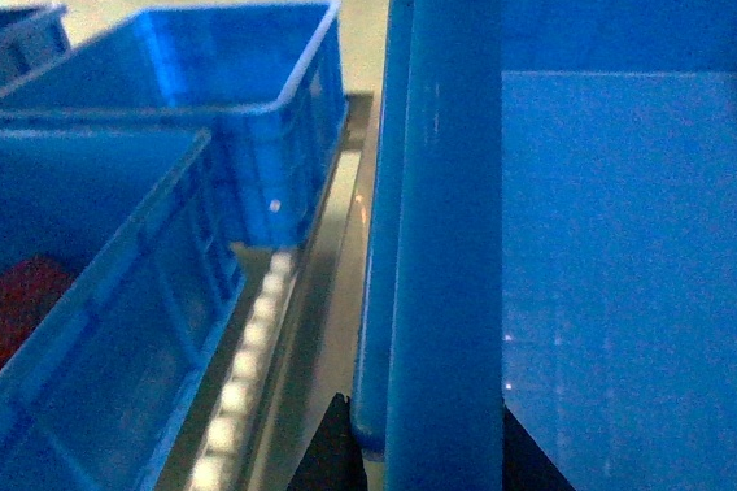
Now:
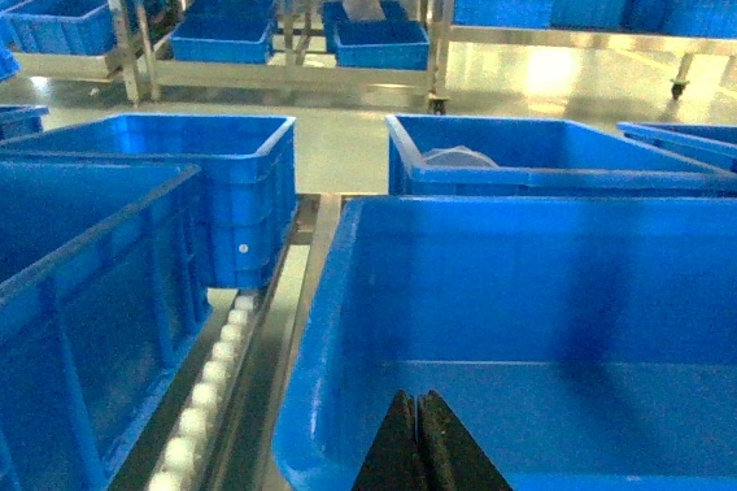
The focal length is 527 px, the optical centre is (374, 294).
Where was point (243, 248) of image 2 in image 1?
[274, 206]
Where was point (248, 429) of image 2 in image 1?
[286, 412]
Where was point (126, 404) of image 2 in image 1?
[149, 429]
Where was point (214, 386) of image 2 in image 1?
[244, 385]
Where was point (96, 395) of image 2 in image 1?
[109, 450]
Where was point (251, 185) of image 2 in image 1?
[275, 140]
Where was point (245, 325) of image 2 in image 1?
[281, 293]
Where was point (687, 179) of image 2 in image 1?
out of view
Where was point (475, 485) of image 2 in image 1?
on the gripper
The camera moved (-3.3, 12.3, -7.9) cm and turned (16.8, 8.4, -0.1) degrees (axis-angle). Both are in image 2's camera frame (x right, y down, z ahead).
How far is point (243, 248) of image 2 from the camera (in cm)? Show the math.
Same point in image 1: (274, 206)
Lens distortion: small
With the camera's turn undone = (274, 206) rotated by (-16.8, -8.4, 0.1) degrees = (191, 361)
Disparity in y = 361 − 248 = 113 px
Pixels from centre = 361 − 294 = 67 px
Depth = (focal length × move down − pixels from centre × move ahead) / disparity = (527 × 12.3 − 67 × (-7.9)) / 113 = (6482.1 − (-529.3)) / 113 = 7011.4 / 113 = 62.0 cm
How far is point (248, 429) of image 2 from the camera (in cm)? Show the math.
Same point in image 1: (286, 412)
Lens distortion: small
With the camera's turn undone = (286, 412) rotated by (-16.8, -8.4, 0.1) degrees = (187, 600)
Disparity in y = 600 − 429 = 171 px
Pixels from centre = 600 − 294 = 306 px
Depth = (focal length × move down − pixels from centre × move ahead) / disparity = (527 × 12.3 − 306 × (-7.9)) / 171 = (6482.1 − (-2417.4)) / 171 = 8899.5 / 171 = 52.0 cm
